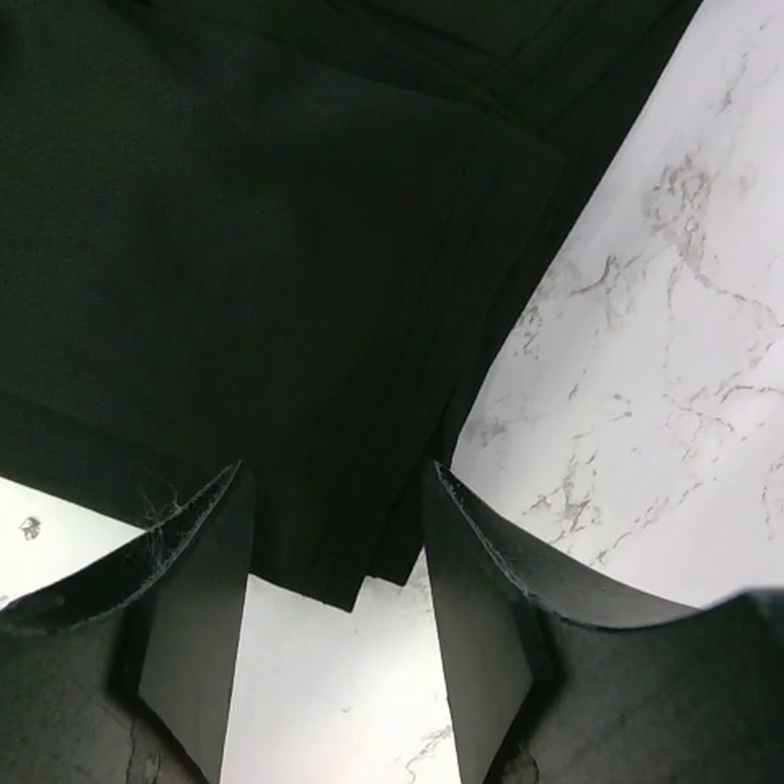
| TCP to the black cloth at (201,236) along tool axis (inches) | 1.9 |
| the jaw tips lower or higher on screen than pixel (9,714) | higher |
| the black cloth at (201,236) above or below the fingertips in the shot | above |
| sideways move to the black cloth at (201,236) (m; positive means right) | -0.033 |
